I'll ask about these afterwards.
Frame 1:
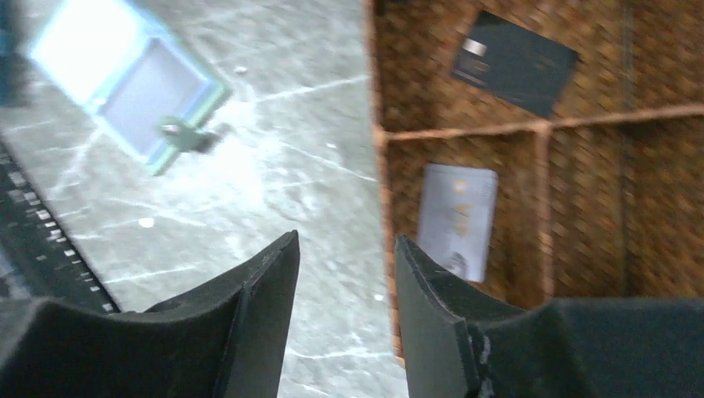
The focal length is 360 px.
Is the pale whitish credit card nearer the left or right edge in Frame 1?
Right
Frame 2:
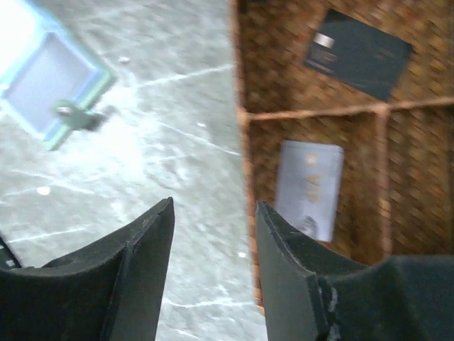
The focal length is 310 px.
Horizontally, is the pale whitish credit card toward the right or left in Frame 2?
Right
